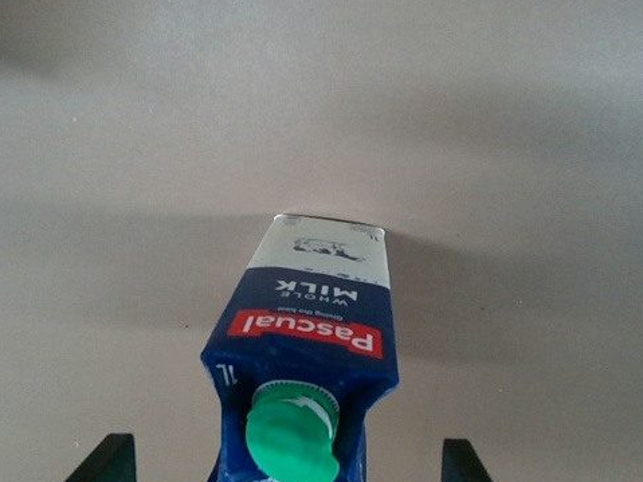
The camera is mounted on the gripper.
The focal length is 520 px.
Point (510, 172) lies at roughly 33.6 cm from the camera.
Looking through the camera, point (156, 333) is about 38.6 cm away.
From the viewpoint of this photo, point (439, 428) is 39.6 cm away.
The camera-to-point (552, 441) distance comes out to 39.3 cm.
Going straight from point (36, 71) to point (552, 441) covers 45.0 cm.
